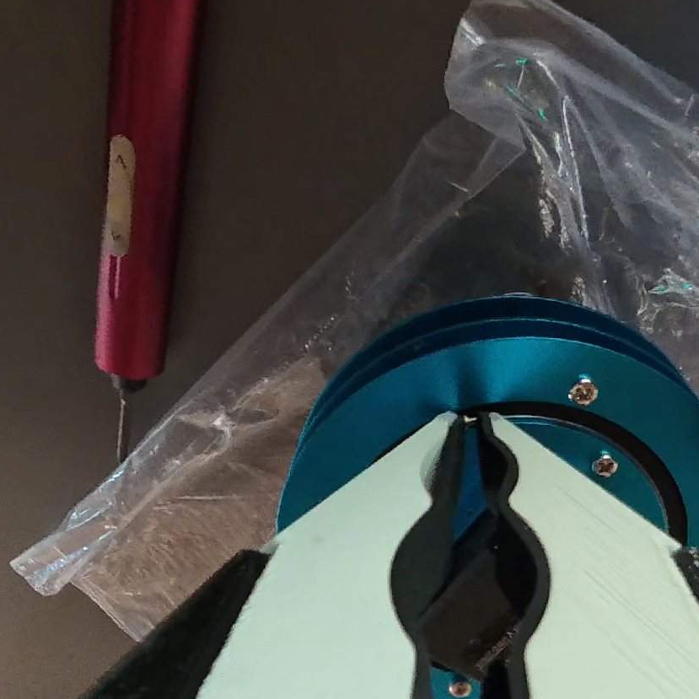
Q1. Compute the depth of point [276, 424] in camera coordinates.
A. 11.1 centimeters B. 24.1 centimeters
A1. B

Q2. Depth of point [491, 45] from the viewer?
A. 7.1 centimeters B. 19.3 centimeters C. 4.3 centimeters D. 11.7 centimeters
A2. B

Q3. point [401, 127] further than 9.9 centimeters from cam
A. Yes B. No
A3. A

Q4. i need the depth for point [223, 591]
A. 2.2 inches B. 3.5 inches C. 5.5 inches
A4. B

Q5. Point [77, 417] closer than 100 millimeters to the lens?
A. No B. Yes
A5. A

